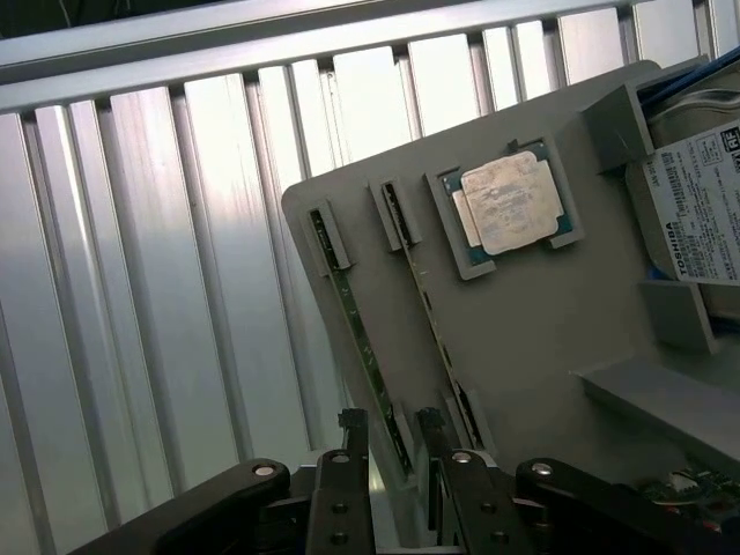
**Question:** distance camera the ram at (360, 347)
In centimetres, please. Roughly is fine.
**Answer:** about 22 cm

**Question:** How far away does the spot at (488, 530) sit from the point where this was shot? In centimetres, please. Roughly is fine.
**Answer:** about 8 cm

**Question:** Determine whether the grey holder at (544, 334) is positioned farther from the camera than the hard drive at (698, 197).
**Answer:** yes

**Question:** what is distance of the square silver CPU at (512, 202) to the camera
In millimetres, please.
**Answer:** about 221 mm

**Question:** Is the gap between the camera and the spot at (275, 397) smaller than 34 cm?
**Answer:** yes

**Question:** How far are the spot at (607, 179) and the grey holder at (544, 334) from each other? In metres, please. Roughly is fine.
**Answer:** about 0.09 m

